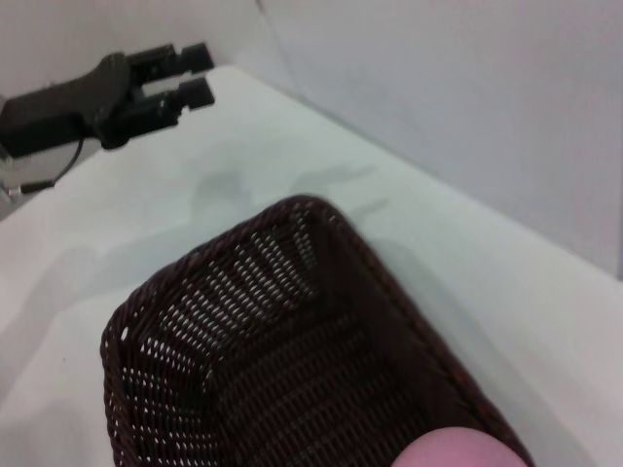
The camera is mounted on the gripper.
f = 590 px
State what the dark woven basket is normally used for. It is normally used for holding or storing small items.
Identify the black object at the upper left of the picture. It is a robot gripper with two fingers.
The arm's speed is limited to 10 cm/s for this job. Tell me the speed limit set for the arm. The arm's speed limit is 10 cm/s.
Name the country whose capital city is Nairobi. Nairobi is the capital of Kenya.
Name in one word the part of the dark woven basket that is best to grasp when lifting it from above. Rim
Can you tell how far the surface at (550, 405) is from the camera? 0.441 metres.
